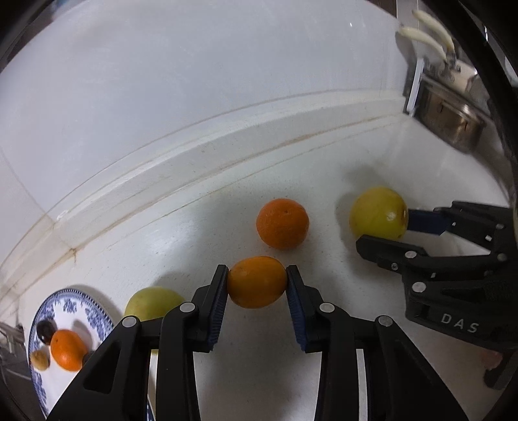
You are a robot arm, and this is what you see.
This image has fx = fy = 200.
Teleop here, how wide is the orange fruit near (283, 221) so I can set the jaws, in centimeters? Roughly is fine. Answer: approximately 4 centimeters
Which one is more in the foreground, the orange fruit near (283, 221) or the round fruit near (258, 279)? Answer: the round fruit
